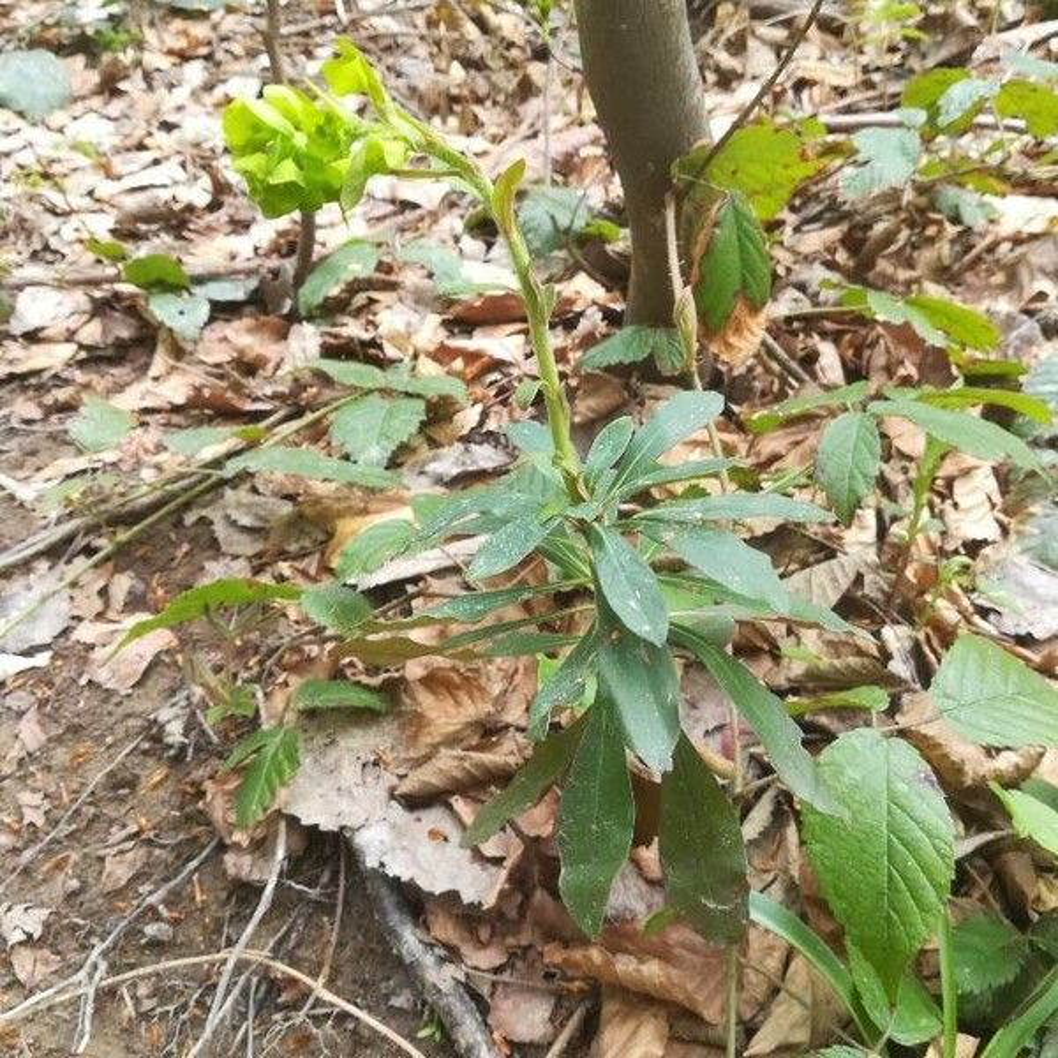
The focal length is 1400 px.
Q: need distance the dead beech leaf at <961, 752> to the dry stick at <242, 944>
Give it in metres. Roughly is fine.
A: 0.27m.
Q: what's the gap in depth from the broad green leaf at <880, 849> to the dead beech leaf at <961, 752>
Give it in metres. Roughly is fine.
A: 0.08m.
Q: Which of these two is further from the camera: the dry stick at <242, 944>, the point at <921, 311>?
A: The point at <921, 311>.
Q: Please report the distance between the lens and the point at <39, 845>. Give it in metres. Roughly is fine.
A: 0.57m.
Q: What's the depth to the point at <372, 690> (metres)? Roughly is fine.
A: 0.58m.
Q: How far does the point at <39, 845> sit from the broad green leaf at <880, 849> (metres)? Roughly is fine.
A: 0.34m.
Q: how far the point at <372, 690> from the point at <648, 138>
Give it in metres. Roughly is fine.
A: 0.27m.
